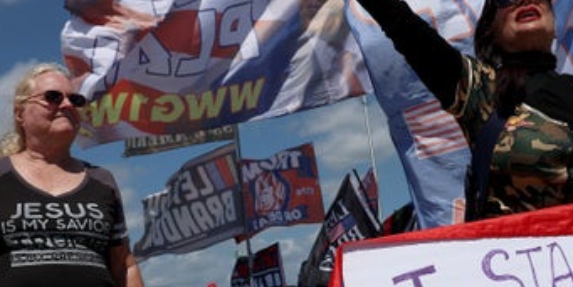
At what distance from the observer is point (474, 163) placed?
8.11 feet

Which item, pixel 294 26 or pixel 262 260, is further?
pixel 262 260

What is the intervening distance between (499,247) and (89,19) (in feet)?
30.4

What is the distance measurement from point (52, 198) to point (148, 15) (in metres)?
8.32

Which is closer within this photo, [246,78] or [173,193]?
[246,78]

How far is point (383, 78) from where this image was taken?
7603 millimetres

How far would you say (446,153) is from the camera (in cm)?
723

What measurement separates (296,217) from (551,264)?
42.9ft

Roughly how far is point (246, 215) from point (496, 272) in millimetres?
11806

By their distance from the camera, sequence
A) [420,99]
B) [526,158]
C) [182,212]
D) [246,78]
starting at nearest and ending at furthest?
[526,158]
[420,99]
[246,78]
[182,212]

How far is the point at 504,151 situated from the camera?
7.71 ft

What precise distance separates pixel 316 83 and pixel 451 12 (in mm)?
2724

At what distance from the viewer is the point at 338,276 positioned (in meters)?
2.19

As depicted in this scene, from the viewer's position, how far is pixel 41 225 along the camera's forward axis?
2.72 m

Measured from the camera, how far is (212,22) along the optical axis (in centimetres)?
1079

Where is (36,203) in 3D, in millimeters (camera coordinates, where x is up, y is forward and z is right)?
(-175, 2740, -718)

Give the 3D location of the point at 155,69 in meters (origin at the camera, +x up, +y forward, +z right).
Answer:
(0.83, 10.74, -1.48)

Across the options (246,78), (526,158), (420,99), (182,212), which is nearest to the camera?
(526,158)

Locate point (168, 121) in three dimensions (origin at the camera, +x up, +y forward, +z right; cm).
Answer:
(24, 1068, -132)

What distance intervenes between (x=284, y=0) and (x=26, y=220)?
27.4 ft

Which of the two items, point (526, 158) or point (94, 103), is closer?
point (526, 158)

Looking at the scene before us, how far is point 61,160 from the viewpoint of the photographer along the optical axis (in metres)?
2.96

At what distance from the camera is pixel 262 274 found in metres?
16.8
